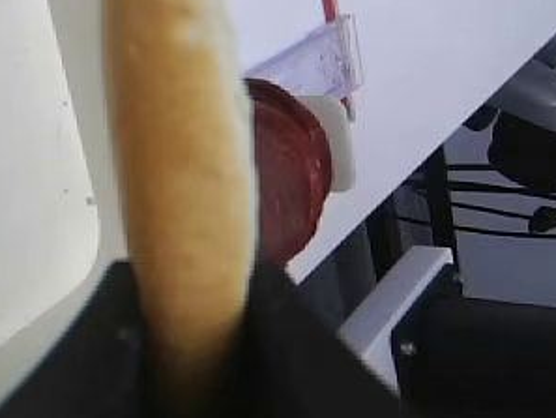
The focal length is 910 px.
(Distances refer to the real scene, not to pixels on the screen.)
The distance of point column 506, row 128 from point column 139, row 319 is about 987 mm.
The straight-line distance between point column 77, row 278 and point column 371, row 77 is 241 mm.
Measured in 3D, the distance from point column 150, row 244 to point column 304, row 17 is 345 mm.
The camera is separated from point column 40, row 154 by 287 mm.
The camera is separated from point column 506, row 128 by 1046 mm.
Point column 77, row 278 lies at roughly 308 mm from the camera.
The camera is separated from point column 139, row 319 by 101 mm.
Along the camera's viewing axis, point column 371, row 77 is 495 mm out.
